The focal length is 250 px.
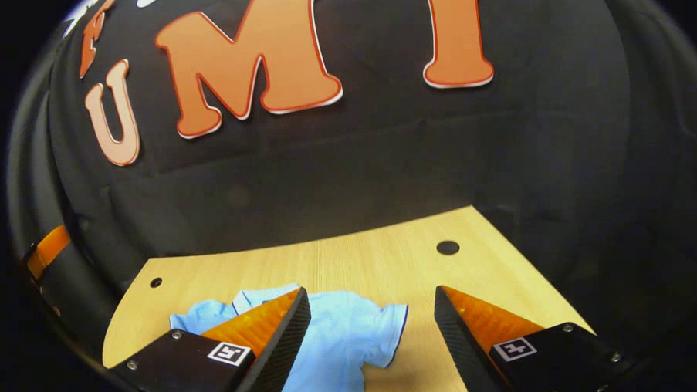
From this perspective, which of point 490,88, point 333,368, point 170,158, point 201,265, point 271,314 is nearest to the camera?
point 271,314

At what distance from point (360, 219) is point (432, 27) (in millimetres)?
485

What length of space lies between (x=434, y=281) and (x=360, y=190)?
10.08 inches

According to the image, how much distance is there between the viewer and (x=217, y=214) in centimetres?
54.6

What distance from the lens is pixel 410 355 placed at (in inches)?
10.87

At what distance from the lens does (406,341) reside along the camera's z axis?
302 mm

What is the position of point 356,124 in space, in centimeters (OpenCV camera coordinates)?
(1.4, -14.5, 42.9)

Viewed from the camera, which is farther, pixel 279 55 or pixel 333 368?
pixel 279 55

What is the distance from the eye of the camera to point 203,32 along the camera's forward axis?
0.29 m

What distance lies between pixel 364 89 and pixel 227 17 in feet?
1.00

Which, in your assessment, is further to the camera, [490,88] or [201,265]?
[201,265]

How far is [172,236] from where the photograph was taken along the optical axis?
583 mm

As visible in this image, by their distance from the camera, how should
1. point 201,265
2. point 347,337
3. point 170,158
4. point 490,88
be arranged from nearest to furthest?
point 347,337 < point 490,88 < point 170,158 < point 201,265

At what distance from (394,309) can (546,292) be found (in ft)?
0.88

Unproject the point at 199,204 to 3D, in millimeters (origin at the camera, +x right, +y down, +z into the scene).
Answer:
(-364, 27, 526)

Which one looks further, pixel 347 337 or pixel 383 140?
pixel 383 140

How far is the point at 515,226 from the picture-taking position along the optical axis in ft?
1.79

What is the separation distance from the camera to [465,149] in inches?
18.48

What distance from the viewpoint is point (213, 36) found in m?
0.30

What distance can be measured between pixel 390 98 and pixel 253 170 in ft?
1.01

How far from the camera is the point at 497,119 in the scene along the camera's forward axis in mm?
430

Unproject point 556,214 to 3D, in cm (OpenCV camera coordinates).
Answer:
(49.3, 6.0, 43.5)

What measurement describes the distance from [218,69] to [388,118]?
0.33m
